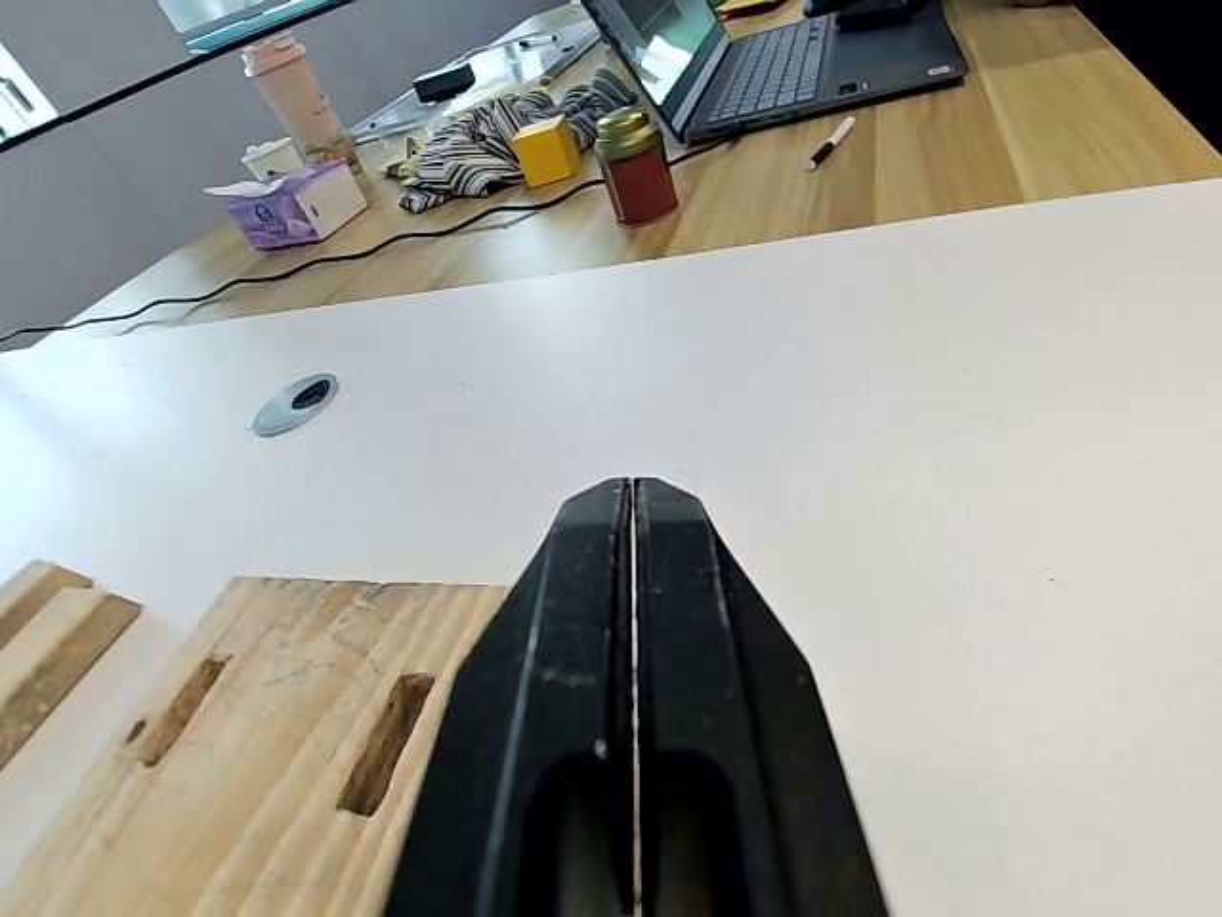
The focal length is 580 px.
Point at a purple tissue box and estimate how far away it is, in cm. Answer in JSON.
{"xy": [289, 199], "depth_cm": 67.5}
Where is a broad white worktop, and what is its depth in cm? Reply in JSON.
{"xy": [995, 402], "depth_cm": 22.4}
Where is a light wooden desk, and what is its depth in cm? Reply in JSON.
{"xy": [995, 134], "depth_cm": 39.5}
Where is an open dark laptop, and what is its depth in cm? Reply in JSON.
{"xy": [774, 67], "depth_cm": 61.7}
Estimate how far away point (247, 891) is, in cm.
15.6
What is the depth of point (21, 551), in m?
0.372
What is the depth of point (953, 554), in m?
0.185
